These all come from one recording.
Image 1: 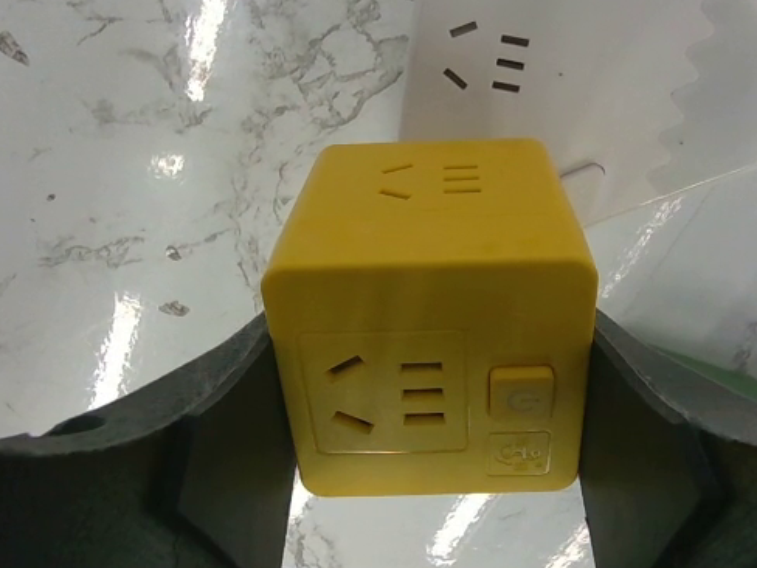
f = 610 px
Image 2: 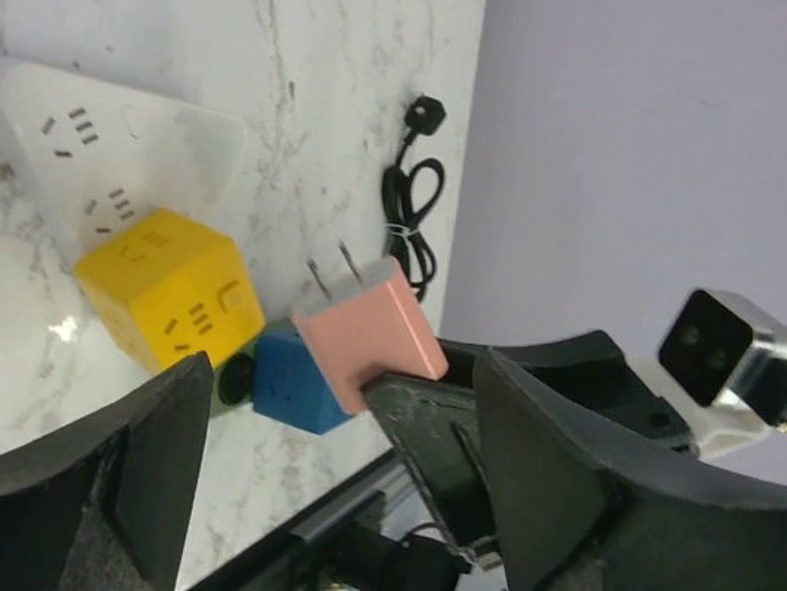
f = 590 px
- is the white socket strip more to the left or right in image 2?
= left
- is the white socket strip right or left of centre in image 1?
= right
